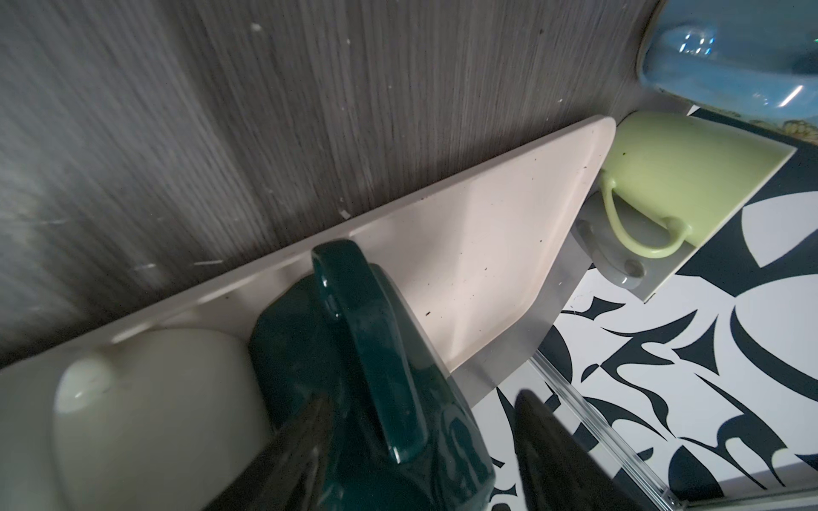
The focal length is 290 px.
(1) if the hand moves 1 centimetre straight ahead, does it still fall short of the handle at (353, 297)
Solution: yes
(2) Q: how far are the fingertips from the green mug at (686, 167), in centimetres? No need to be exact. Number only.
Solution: 26
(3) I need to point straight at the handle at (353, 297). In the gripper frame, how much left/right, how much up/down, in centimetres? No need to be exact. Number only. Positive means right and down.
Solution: -2, -3
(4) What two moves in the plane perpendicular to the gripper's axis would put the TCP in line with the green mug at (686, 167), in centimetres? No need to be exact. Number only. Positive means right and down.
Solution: 20, -4
